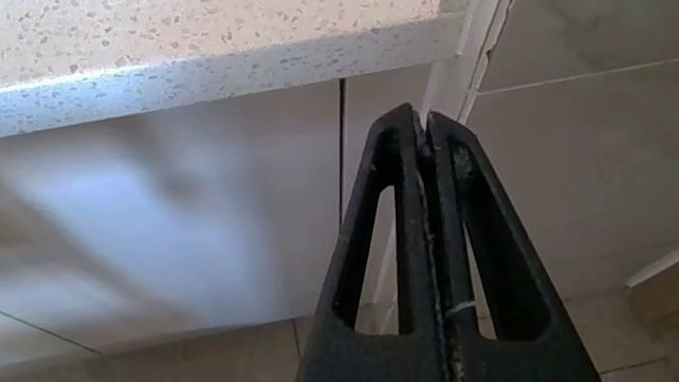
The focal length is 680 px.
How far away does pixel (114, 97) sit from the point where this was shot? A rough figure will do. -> ~30 centimetres
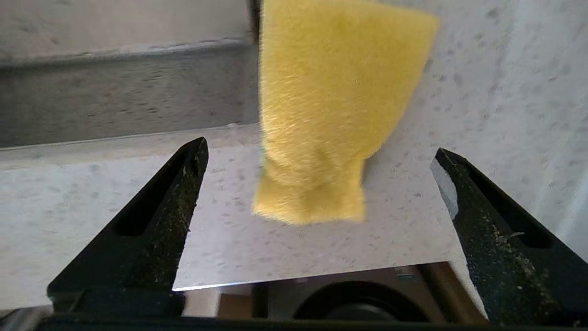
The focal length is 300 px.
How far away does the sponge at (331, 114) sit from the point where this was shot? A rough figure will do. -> ~11 centimetres
